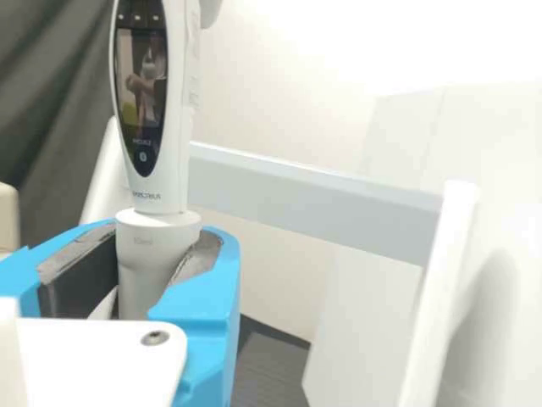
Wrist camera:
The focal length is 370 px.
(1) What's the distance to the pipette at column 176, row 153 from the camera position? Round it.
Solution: 0.11 meters
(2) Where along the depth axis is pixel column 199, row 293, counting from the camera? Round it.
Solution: 0.09 meters
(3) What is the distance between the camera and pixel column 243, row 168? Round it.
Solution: 0.29 meters
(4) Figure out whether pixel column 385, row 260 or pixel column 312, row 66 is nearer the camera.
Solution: pixel column 385, row 260
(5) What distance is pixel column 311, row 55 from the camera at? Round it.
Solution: 1.07 meters
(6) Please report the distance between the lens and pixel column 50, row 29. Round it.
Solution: 0.89 meters
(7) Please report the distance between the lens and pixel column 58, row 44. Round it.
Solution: 0.90 meters
